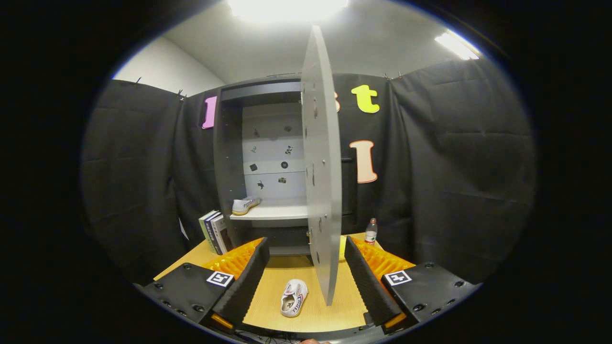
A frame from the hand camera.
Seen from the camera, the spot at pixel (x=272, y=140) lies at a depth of 21.4 inches.
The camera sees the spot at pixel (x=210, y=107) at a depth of 23.7 inches.
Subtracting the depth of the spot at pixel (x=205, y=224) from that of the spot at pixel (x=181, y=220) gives 8.0 inches.
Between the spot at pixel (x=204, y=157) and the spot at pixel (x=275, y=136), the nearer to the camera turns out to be the spot at pixel (x=275, y=136).
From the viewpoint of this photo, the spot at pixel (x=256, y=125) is 20.8 inches away.
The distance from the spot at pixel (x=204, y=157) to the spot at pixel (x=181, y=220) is 19.2 inches.
